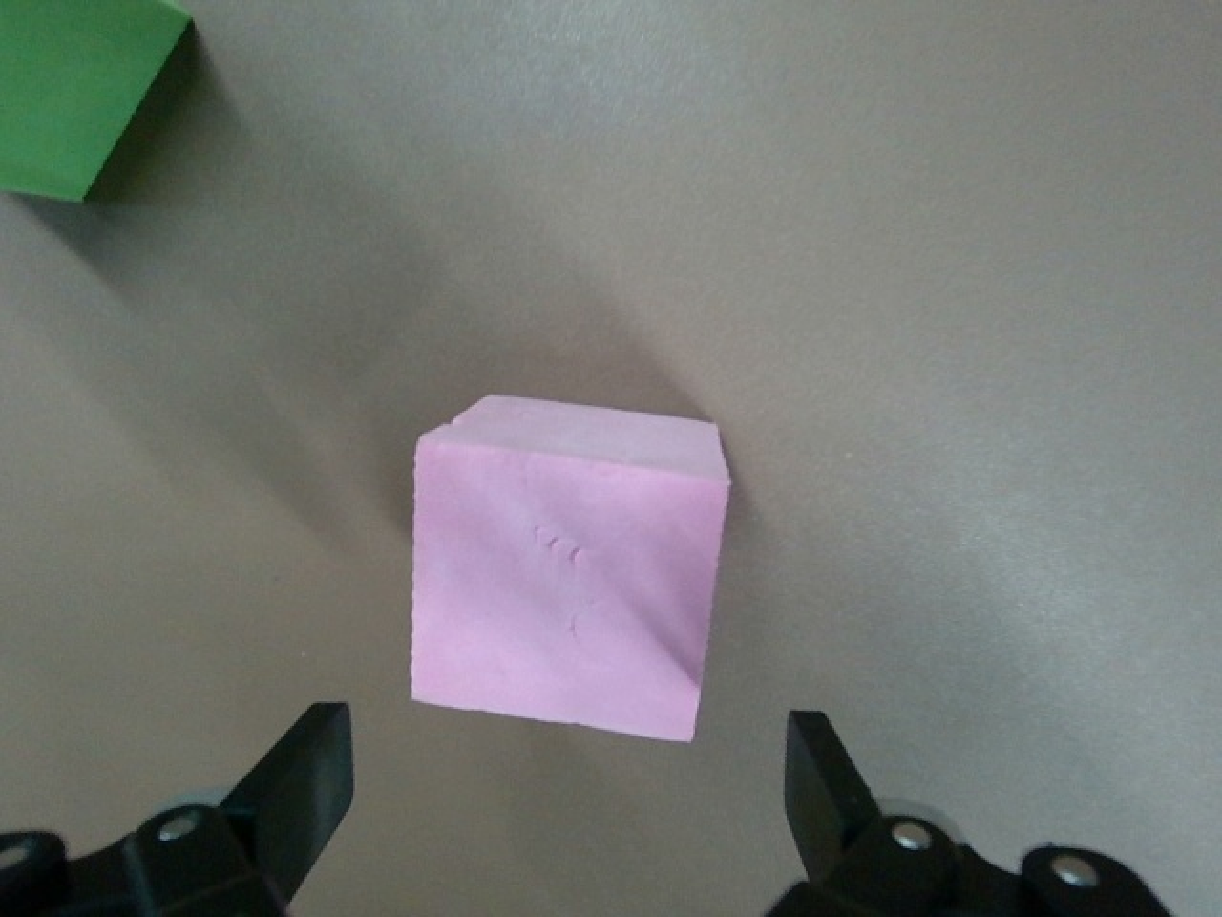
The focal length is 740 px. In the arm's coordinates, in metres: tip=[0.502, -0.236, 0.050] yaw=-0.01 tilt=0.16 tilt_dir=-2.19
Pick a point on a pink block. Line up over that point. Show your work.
Pink block: pixel (569, 520)
Spot straight below the gripper: (600, 633)
Offset right in the picture ~ 0.002 m
Offset up in the picture ~ 0.054 m
Picture right, in the arm's axes = (cos(yaw), sin(yaw)) = (cos(-0.01), sin(-0.01)) = (1.000, -0.010)
Picture up, in the arm's axes = (-sin(yaw), cos(yaw)) = (0.010, 1.000)
Move = offset right * picture right + offset up * picture up = 0.002 * (1.000, -0.010) + 0.054 * (0.010, 1.000) = (0.003, 0.054) m
Target = tip + move = (0.502, -0.236) + (0.003, 0.054) = (0.505, -0.182) m
Distance to move = sqrt(0.003**2 + 0.054**2) = 0.054 m
Lined up already (within 0.02 m)? 0.054 >= 0.02, so no
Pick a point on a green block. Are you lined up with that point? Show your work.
Green block: pixel (83, 62)
Spot straight below the gripper: (600, 633)
Offset right in the picture ~ -0.116 m
Offset up in the picture ~ 0.153 m
Picture right, in the arm's axes = (cos(yaw), sin(yaw)) = (cos(-0.01), sin(-0.01)) = (1.000, -0.010)
Picture up, in the arm's axes = (-sin(yaw), cos(yaw)) = (0.010, 1.000)
Move = offset right * picture right + offset up * picture up = -0.116 * (1.000, -0.010) + 0.153 * (0.010, 1.000) = (-0.114, 0.154) m
Target = tip + move = (0.502, -0.236) + (-0.114, 0.154) = (0.388, -0.082) m
Distance to move = sqrt((-0.114)**2 + 0.154**2) = 0.192 m
Lined up (within 0.02 m)? 0.192 >= 0.02, so no
